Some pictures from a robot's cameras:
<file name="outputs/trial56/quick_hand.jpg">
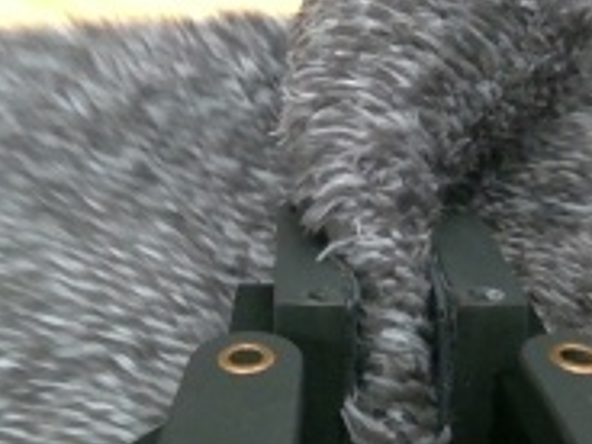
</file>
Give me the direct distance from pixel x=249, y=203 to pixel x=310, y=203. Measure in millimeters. 49
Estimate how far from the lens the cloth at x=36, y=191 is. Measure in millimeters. 154
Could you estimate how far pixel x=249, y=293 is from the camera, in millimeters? 92
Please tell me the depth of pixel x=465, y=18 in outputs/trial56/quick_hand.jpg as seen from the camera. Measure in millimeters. 104
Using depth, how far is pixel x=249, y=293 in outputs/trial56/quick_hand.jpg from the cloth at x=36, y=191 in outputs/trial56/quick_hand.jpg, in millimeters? 82
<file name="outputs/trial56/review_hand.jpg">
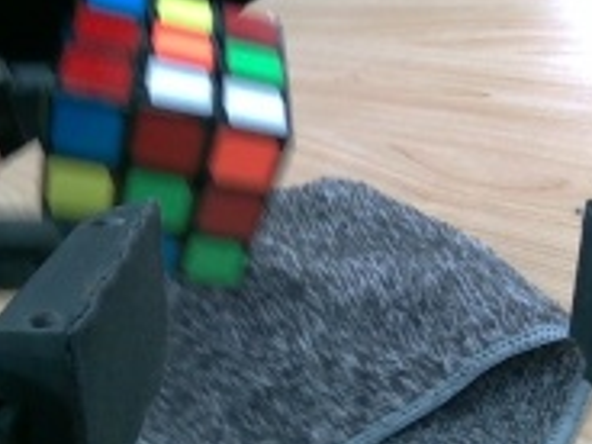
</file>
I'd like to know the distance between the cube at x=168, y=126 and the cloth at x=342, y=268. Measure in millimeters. 85
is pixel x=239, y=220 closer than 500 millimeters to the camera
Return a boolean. true
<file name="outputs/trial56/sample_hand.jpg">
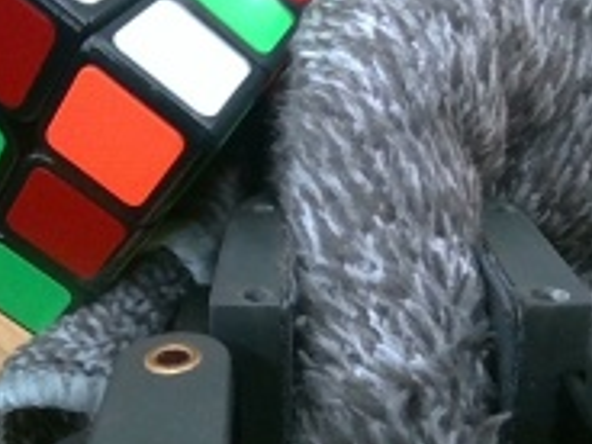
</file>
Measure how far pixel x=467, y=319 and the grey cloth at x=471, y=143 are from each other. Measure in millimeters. 24
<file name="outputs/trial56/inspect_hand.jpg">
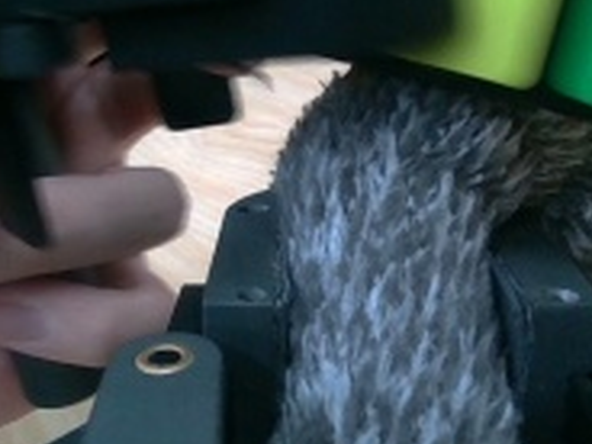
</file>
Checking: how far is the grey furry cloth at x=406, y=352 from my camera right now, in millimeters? 91
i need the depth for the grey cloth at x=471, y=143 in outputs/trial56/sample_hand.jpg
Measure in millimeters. 90
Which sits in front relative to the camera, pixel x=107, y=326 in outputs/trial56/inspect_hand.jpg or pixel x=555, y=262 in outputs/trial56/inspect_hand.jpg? pixel x=555, y=262 in outputs/trial56/inspect_hand.jpg
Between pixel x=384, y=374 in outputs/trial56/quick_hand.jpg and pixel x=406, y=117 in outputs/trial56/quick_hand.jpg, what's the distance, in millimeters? 35
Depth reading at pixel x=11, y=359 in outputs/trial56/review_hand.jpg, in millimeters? 70
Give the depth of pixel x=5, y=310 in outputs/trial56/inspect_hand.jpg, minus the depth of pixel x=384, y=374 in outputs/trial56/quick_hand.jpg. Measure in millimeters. 49
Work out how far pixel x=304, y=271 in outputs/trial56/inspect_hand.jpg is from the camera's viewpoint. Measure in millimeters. 100
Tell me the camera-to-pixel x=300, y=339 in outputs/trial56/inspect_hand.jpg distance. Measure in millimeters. 96
